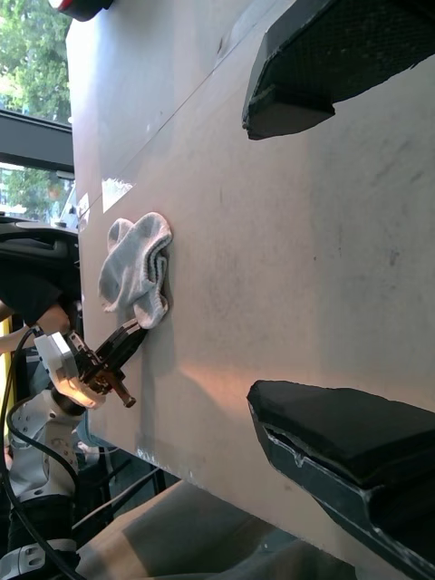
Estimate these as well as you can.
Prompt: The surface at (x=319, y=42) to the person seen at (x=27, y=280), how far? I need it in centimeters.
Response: 96.0cm

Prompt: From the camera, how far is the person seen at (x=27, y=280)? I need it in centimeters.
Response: 88.9cm

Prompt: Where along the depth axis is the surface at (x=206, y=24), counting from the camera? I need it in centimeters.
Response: 31.6cm

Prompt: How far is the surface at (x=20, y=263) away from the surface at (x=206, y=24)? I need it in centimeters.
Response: 76.7cm

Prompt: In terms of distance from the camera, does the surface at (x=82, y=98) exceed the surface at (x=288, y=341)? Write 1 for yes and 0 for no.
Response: 1

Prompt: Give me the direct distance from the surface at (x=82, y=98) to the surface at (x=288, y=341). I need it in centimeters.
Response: 62.1cm

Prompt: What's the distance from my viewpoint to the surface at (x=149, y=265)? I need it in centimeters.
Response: 39.1cm

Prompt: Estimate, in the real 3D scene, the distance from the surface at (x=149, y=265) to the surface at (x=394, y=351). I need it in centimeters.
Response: 27.0cm

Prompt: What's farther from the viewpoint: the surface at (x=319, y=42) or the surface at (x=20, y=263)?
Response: The surface at (x=20, y=263)

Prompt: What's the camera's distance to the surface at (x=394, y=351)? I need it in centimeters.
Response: 19.1cm

